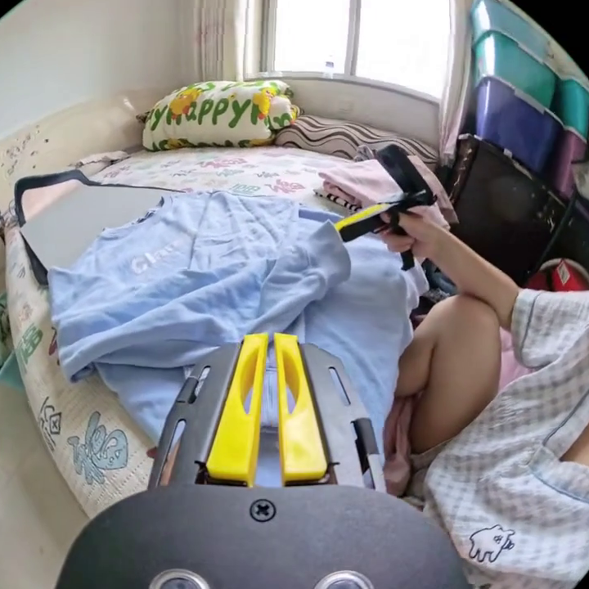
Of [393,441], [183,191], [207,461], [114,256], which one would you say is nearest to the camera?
[207,461]

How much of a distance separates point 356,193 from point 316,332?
20.26 inches

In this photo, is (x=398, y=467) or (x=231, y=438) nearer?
(x=231, y=438)

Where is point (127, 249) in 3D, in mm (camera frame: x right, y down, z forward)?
(-356, -110, 411)

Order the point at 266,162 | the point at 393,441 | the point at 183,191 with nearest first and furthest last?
the point at 393,441 → the point at 183,191 → the point at 266,162

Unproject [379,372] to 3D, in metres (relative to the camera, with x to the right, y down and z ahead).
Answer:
(0.115, 0.099, 0.281)

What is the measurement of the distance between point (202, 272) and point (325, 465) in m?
0.33

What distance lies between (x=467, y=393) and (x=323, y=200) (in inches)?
25.60

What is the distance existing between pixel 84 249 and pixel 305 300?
572 mm

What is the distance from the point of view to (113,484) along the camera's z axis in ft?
0.44

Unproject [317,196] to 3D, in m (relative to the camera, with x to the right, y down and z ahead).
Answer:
(0.080, -0.319, 0.722)

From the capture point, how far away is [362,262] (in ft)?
1.42

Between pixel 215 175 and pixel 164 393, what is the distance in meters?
0.88

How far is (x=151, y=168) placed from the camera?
101.9 centimetres

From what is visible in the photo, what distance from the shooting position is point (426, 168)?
37.04 inches

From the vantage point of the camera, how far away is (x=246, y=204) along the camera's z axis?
566mm

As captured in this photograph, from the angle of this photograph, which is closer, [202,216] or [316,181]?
[202,216]

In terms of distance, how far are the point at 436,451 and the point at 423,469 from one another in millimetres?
58

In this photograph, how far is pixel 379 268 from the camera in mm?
432

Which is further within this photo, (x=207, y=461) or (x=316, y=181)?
(x=316, y=181)

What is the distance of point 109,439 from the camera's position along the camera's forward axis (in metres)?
0.17

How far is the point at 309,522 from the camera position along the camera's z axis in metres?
0.04

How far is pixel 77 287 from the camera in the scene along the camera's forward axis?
12.24 inches
